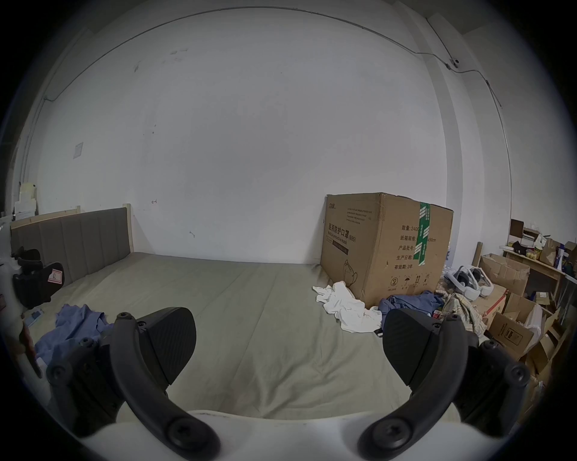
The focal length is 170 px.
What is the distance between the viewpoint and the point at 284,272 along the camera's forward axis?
1023mm

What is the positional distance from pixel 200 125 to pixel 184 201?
0.56m

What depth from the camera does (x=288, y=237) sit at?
1.18 metres

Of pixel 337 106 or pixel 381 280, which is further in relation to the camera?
pixel 337 106

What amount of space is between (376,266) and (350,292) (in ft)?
0.62

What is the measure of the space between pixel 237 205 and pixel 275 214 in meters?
0.26

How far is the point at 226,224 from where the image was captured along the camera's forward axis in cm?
110.6

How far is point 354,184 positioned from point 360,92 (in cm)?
82.5

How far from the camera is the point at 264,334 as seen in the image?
485 millimetres

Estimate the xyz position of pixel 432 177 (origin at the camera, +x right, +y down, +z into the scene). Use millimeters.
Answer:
(1428, -528, 1237)

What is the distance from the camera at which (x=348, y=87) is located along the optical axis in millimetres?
1011

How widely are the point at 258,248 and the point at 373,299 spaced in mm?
796

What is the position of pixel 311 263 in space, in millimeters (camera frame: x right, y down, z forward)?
(168, 233, 1229)

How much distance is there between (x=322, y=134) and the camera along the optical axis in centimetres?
107.0

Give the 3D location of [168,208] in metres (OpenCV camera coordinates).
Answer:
(-0.860, -0.161, 1.028)

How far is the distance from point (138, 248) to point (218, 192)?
2.792ft

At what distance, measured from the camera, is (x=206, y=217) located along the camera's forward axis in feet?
3.54

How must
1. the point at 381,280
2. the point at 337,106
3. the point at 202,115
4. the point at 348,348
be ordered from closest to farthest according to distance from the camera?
1. the point at 348,348
2. the point at 381,280
3. the point at 202,115
4. the point at 337,106

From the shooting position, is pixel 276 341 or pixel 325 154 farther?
pixel 325 154

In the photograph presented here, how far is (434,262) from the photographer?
640 mm

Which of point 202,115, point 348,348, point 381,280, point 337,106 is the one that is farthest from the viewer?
point 337,106

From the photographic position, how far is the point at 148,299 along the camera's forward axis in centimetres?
52.3
